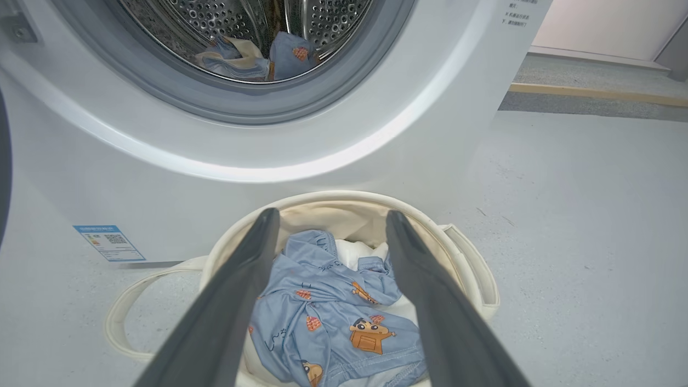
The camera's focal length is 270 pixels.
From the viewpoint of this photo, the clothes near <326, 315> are three hundred forty-six millimetres away.
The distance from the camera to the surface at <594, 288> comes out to five hundred seventy-two millimetres.
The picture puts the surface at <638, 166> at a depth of nine hundred two millimetres.
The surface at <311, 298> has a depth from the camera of three hundred fifty-three millimetres.
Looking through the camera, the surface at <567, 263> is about six hundred fourteen millimetres away.
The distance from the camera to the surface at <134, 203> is three hundred sixty-nine millimetres.
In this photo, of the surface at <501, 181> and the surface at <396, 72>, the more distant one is the surface at <501, 181>.
